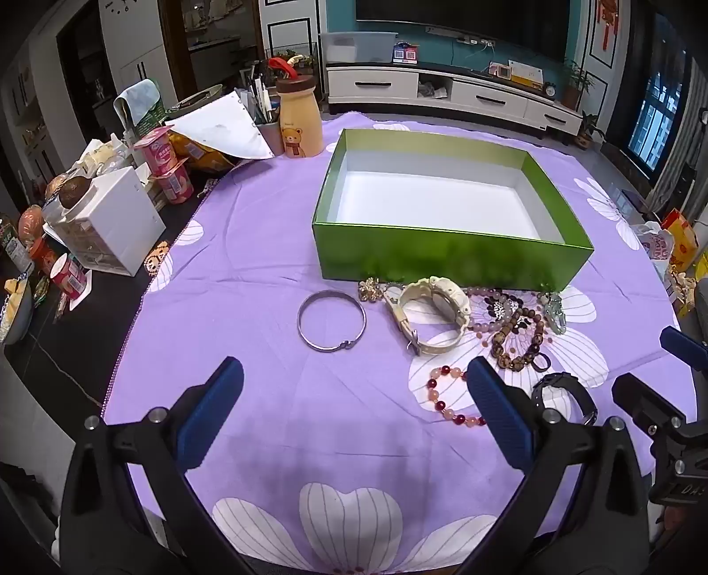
Comparing the spot at pixel [297, 251] and the open green box located at [452, 259], the smaller distance from the camera belongs to the open green box located at [452, 259].
The distance from the open green box located at [452, 259] to the black watch located at [564, 398] is 179 millimeters.
The straight-line distance between the bear bottle located at [301, 120] and the spot at pixel [378, 85] is 1532 millimeters.
The z-distance from the camera to the cream watch located at [436, 314] is 242 millimeters.
The range from the camera to the black watch located at [564, 398] is 180 millimeters.
The cream watch located at [436, 314] lies at a distance from the spot at pixel [178, 343] of about 256 millimeters.
The distance separating the spot at pixel [136, 231] and the spot at pixel [362, 277] is roughly 312 millimeters.
In this photo, of the spot at pixel [136, 231] and the bear bottle located at [301, 120], the one closer to the camera is the spot at pixel [136, 231].
